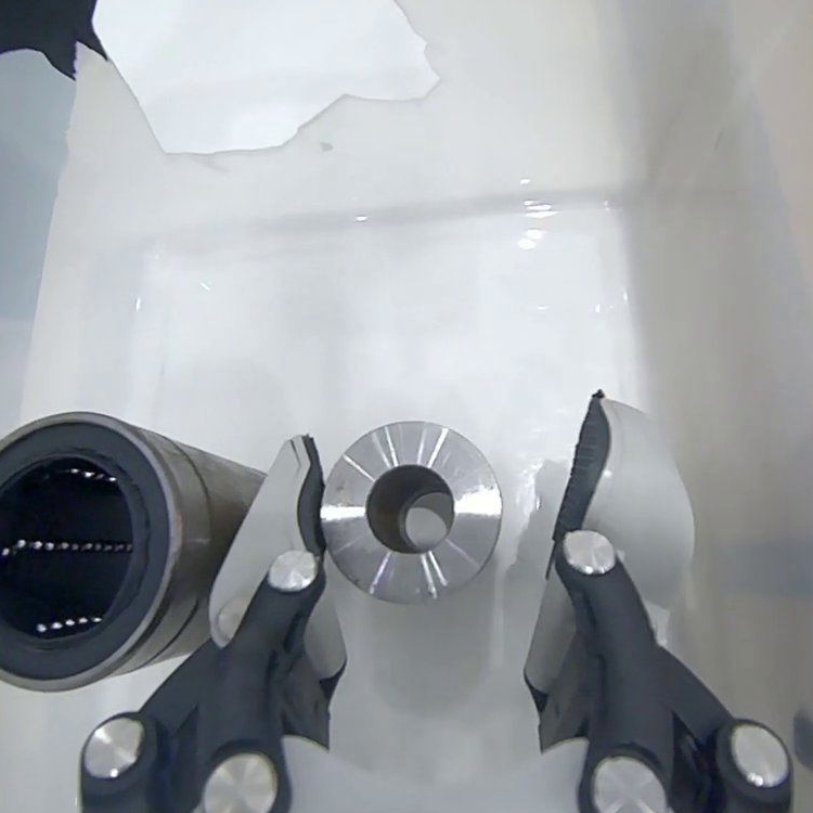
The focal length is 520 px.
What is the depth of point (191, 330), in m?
0.179
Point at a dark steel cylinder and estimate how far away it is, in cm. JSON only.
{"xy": [88, 537], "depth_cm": 11.4}
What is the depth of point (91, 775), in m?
0.063
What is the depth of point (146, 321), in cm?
18.1
